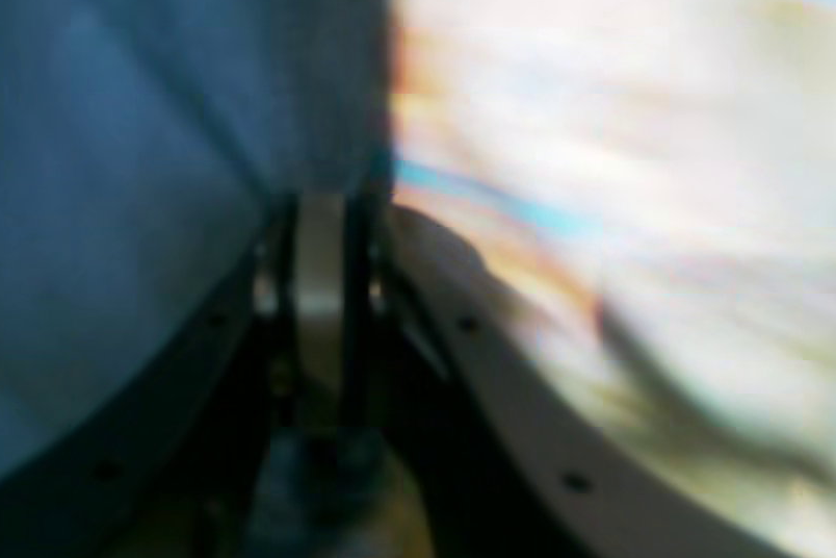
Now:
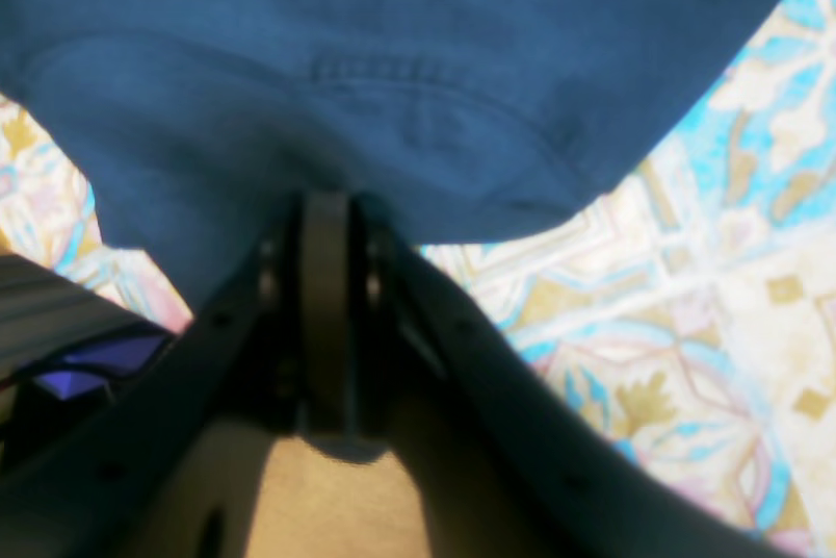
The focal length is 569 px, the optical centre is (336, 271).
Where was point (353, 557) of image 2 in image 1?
out of view
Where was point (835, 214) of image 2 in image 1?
out of view
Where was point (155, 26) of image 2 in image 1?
out of view
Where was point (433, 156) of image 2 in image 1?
out of view
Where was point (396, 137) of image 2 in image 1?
out of view
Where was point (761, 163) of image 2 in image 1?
out of view
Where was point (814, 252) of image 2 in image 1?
out of view
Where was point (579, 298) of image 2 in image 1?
out of view
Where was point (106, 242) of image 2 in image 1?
out of view
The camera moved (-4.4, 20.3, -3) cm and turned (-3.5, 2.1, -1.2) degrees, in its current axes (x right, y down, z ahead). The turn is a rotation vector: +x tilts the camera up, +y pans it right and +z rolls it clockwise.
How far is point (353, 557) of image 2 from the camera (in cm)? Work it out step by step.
In image 1: out of view, so can't triangulate
Depth ≈ 96.7 cm
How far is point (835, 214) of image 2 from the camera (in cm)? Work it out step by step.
In image 1: out of view, so can't triangulate
Depth ≈ 15.2 cm
